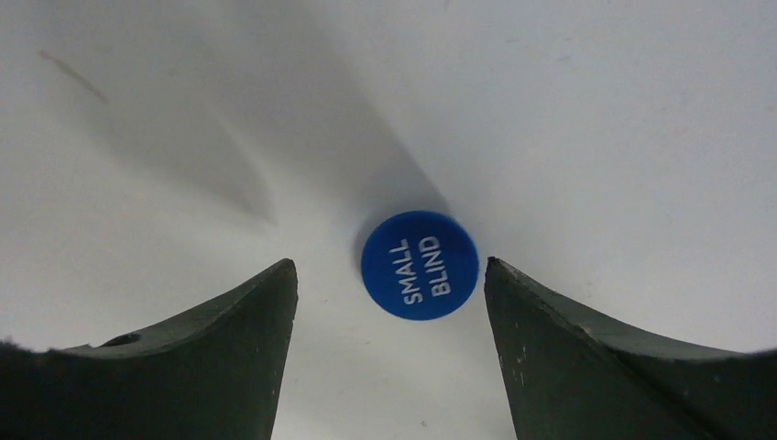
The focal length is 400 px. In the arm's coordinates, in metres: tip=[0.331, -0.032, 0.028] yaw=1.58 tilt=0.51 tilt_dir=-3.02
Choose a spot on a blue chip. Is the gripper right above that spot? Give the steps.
Blue chip: pixel (419, 254)
Going straight down, the gripper lands at: (392, 253)
Offset right in the picture: about 0.011 m
Offset up in the picture: about 0.000 m
Picture right, in the arm's axes = (cos(yaw), sin(yaw)) = (cos(1.58), sin(1.58)) = (-0.009, 1.000)
Picture up, in the arm's axes = (-sin(yaw), cos(yaw)) = (-1.000, -0.009)
Move = offset right * picture right + offset up * picture up = 0.011 * (-0.009, 1.000) + 0.000 * (-1.000, -0.009) = (0.000, 0.011) m
Target = tip + move = (0.331, -0.032) + (0.000, 0.011) = (0.331, -0.021) m
Length of the move = sqrt(0.000^2 + 0.011^2) = 0.011 m
Lined up (within 0.02 m)? 0.011 < 0.02, so yes
